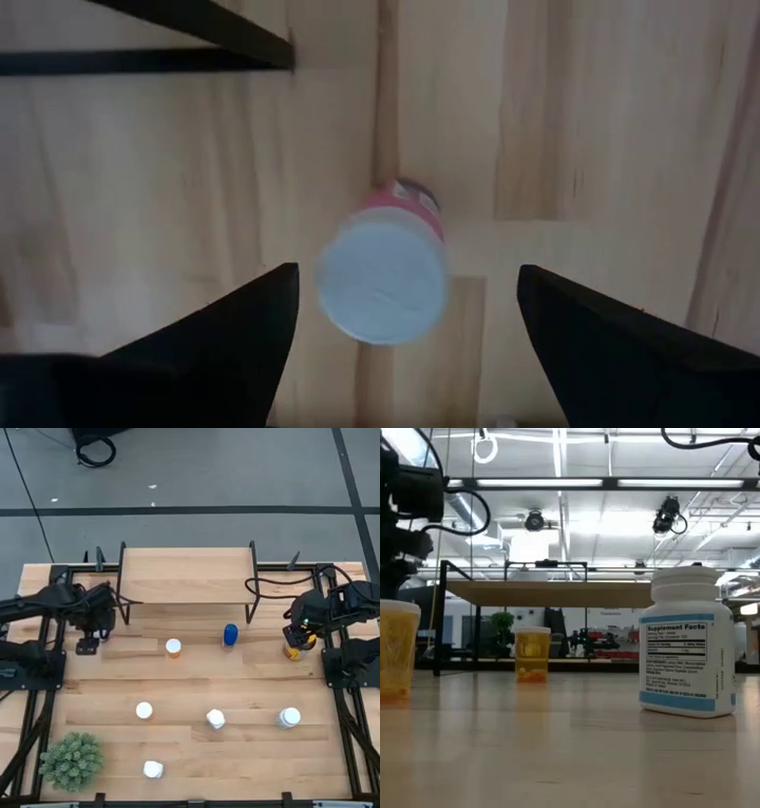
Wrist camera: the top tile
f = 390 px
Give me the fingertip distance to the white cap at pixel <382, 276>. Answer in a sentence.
Right now, the white cap at pixel <382, 276> is 1.2 centimetres from the gripper tips.
